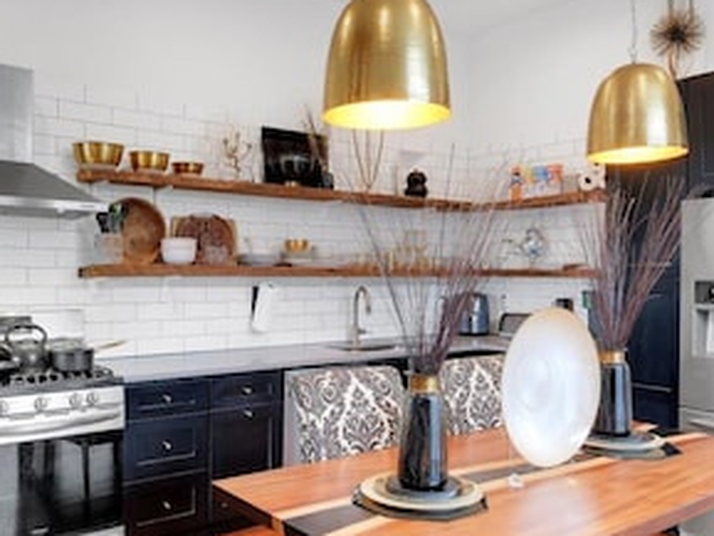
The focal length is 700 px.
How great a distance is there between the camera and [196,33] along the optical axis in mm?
4016

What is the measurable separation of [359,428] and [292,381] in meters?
0.28

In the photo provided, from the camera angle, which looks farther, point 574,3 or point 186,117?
point 574,3

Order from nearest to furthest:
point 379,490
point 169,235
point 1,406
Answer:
point 379,490 → point 1,406 → point 169,235

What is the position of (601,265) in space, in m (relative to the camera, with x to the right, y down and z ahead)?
(0.78, -0.01, 2.36)

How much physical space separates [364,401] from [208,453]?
4.36 feet

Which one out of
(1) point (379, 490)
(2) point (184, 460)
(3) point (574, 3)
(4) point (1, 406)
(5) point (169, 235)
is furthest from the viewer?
(3) point (574, 3)

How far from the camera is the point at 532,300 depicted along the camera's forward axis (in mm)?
4958

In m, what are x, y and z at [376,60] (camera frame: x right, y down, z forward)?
(0.04, -0.47, 1.59)

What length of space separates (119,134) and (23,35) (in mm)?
667

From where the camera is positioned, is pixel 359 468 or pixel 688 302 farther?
pixel 688 302

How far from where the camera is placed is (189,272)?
3.61 meters

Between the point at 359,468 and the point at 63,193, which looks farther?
the point at 63,193

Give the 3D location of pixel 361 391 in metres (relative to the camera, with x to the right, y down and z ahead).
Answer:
(0.00, 0.41, 2.34)

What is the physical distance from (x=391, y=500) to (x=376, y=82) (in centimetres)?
96

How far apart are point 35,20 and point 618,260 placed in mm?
2965

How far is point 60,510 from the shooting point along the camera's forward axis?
285 cm

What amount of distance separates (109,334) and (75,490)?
0.96 m

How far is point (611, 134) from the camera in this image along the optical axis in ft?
7.73

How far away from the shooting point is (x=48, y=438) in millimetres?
2798

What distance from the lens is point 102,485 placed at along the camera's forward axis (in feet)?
9.78

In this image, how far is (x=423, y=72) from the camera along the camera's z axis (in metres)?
1.61

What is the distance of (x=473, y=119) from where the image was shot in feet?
17.8
